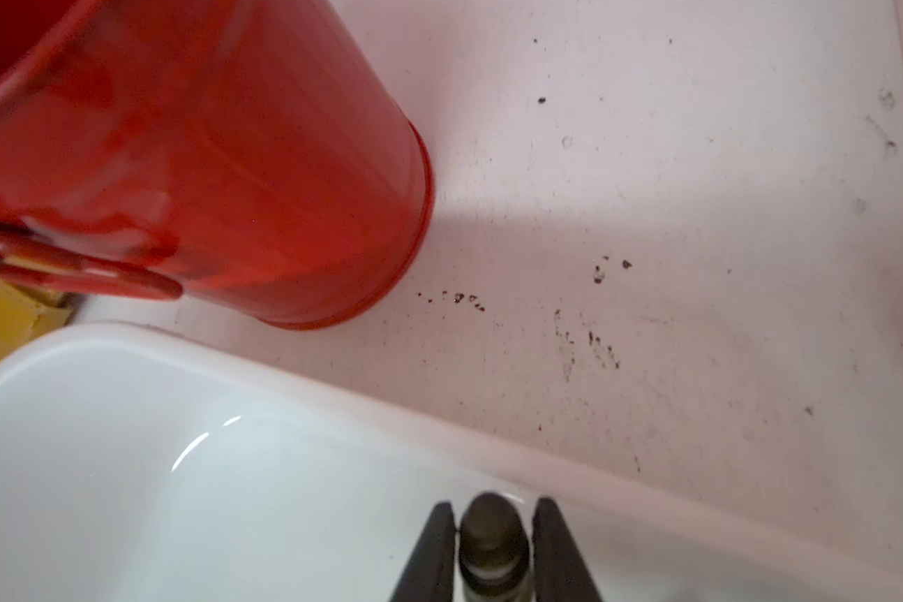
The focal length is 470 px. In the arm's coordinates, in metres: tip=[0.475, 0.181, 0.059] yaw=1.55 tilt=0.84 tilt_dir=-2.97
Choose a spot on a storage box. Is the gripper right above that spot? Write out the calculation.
Storage box: pixel (67, 456)
Going straight down, the gripper lands at: (500, 524)
Error right in the image ≈ -0.132 m
Error up in the image ≈ 0.009 m
Image right, in the arm's axes = (cos(yaw), sin(yaw)) = (cos(1.55), sin(1.55)) = (0.021, 1.000)
Image up, in the arm's axes = (-sin(yaw), cos(yaw)) = (-1.000, 0.021)
Move = error right * image right + error up * image up = -0.132 * (0.021, 1.000) + 0.009 * (-1.000, 0.021) = (-0.012, -0.132) m
Target = tip + move = (0.475, 0.181) + (-0.012, -0.132) = (0.463, 0.049) m
Distance to move = sqrt((-0.012)^2 + (-0.132)^2) = 0.133 m
Lined up (within 0.02 m)? 0.133 >= 0.02, so no
